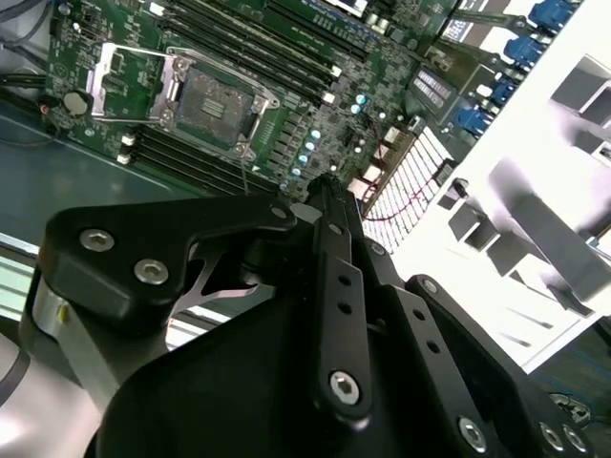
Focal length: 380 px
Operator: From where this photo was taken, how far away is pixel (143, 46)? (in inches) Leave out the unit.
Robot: 12.4
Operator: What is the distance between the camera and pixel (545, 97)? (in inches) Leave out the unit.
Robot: 7.1
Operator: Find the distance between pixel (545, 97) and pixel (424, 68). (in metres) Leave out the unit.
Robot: 0.136
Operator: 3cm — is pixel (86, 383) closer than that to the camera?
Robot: no
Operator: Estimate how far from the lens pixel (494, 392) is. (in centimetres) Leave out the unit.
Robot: 9.1
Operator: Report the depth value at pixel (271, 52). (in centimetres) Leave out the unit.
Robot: 31.1
